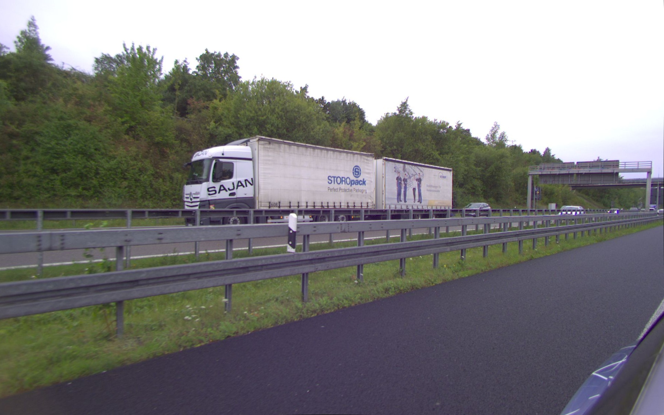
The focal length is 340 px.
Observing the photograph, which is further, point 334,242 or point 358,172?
point 358,172

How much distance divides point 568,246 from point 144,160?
26.3m

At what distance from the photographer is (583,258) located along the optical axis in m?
9.91

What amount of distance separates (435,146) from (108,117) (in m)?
39.0

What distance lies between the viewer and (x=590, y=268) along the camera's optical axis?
27.0 feet

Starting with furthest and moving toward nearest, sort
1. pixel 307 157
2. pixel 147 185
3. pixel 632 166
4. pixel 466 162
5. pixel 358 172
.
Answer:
pixel 632 166, pixel 466 162, pixel 147 185, pixel 358 172, pixel 307 157

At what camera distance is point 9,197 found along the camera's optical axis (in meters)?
20.4

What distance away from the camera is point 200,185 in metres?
14.4

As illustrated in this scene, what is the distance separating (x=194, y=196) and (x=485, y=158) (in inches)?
2227

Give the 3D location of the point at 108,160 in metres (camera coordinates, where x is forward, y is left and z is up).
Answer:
(23.83, 15.21, 2.89)

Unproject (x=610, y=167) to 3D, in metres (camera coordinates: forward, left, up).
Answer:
(53.46, -44.02, 5.34)

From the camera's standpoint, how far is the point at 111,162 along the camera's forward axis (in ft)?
75.6

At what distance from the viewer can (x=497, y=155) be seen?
60.8 m

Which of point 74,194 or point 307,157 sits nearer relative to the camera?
point 307,157

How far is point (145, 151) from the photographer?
94.1ft

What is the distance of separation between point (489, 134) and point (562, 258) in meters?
74.0

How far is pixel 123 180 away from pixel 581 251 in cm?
2576

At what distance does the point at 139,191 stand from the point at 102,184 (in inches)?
91.5

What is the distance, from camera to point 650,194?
4993 centimetres

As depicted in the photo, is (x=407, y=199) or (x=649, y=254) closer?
(x=649, y=254)

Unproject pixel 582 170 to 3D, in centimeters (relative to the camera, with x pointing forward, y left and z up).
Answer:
(5607, -4164, 523)

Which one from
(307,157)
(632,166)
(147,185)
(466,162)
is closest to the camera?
(307,157)

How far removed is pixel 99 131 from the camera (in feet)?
81.1
